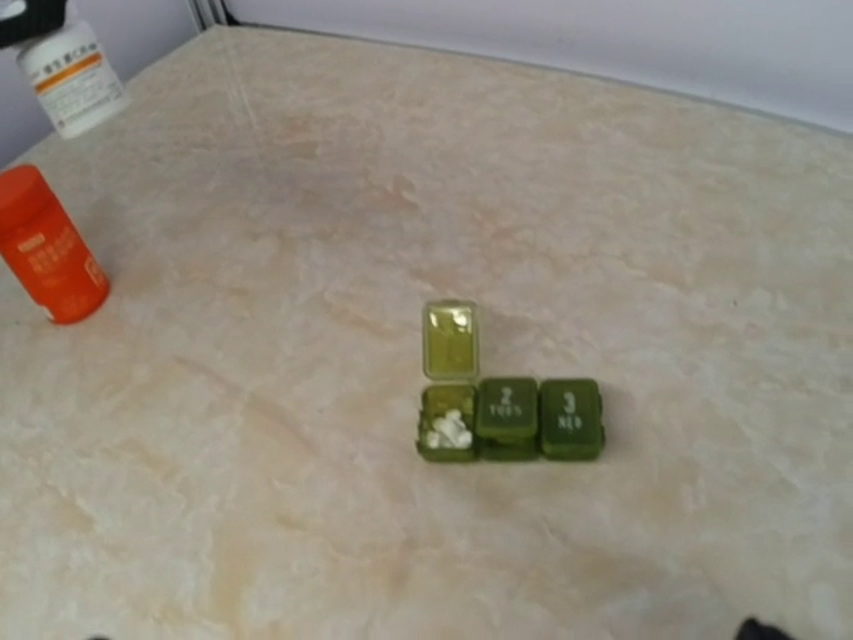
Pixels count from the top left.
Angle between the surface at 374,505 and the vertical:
90 degrees
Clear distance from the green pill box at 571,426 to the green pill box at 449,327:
1.2 inches
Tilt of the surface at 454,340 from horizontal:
46 degrees
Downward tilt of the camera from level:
46 degrees
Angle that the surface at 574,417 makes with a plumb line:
86 degrees
